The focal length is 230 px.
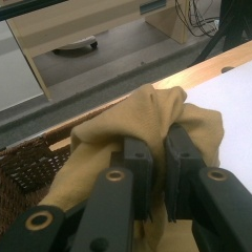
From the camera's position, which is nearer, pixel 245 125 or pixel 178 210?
pixel 178 210

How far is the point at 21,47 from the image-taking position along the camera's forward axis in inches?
51.57

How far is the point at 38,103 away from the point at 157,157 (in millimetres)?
1606

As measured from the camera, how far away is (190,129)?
0.112 m

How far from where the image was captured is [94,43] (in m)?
1.987

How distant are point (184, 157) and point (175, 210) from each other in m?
0.020

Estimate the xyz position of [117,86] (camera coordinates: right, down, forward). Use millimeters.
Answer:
(-56, -282, 1635)

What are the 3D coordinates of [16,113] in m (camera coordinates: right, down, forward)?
(-0.729, -0.081, 1.518)

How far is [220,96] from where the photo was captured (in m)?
0.563

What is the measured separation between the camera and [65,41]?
57.13 inches

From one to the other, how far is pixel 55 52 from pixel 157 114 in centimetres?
215.0

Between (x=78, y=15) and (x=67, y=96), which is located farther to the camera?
(x=67, y=96)

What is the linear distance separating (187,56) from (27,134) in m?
1.301

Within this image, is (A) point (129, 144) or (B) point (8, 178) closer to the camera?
(A) point (129, 144)

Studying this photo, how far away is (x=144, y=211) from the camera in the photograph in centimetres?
8.1

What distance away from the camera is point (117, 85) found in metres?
1.641

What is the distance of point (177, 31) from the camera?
1900mm

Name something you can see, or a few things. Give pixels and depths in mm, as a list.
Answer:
- basket (18, 168): 398 mm
- tan cloth (142, 119): 94 mm
